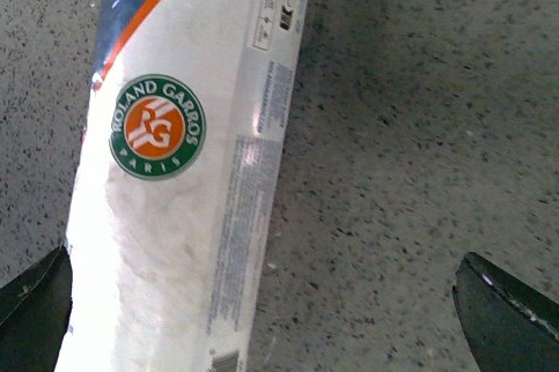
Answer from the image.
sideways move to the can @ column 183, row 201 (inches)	0.7 to the left
